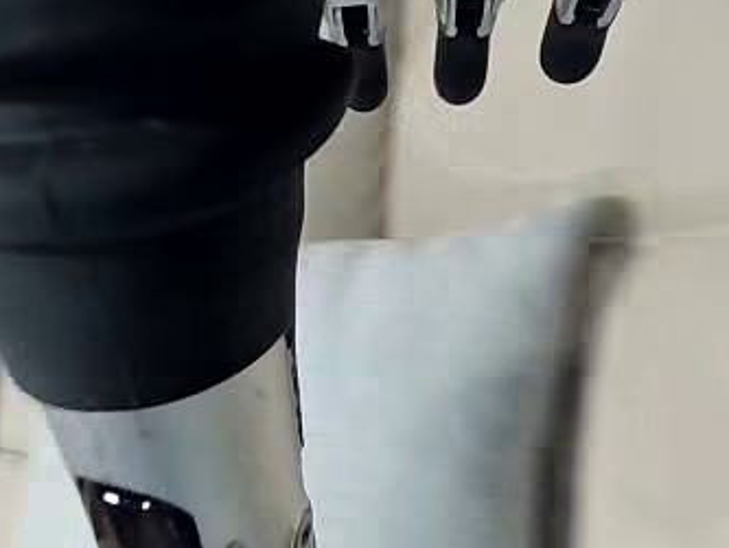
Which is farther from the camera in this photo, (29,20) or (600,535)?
(600,535)

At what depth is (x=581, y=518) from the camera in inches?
11.61

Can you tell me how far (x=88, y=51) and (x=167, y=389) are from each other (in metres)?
0.03

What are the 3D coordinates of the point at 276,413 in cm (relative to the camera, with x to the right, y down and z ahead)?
(-0.9, 1.5, 7.3)

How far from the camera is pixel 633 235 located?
31.6cm

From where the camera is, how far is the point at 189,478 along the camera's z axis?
6.9 centimetres

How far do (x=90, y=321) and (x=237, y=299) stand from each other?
13 millimetres

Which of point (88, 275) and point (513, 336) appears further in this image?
point (513, 336)

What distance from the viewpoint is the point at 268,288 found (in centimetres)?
6.4

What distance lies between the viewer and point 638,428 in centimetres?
29.3

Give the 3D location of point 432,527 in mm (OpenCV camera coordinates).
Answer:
(30, 111, 300)

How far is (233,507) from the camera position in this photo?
2.88 inches

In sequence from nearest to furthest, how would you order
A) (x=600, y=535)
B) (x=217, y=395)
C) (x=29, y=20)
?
(x=29, y=20) < (x=217, y=395) < (x=600, y=535)

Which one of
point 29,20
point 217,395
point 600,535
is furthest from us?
point 600,535

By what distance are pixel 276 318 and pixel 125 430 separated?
0.02 m

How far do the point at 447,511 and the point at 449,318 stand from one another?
86mm

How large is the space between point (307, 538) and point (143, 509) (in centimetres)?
2.6

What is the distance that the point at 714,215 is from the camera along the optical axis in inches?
11.53

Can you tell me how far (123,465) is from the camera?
67 mm

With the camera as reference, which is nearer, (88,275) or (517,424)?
(88,275)

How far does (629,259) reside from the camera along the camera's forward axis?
32.2 cm

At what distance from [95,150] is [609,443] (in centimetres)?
28.7

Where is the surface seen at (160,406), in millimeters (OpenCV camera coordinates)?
(-19, 12, 64)
